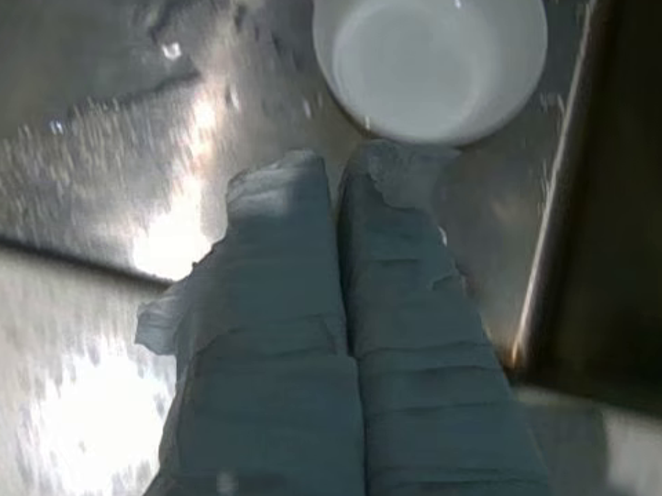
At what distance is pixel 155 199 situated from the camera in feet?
1.58

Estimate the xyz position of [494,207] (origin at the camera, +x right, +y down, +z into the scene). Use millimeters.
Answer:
(89, -23, 503)

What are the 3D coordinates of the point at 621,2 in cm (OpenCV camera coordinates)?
(15.9, -13.6, 50.4)

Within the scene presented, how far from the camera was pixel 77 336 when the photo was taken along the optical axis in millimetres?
250

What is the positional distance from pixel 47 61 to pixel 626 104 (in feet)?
1.05

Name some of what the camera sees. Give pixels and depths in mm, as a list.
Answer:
- white bowl (429, 28): 513 mm

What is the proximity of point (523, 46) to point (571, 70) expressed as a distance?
39mm

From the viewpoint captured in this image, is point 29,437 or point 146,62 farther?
point 146,62

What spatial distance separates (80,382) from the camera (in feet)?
0.81

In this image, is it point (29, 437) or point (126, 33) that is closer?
point (29, 437)

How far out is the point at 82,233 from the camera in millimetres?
476

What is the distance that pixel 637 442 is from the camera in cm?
26.6

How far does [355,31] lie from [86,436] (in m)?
0.33

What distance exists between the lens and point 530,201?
0.51 metres

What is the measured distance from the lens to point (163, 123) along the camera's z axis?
0.49 metres

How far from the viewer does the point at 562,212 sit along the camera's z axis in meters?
0.50

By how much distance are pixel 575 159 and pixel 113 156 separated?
0.26 metres
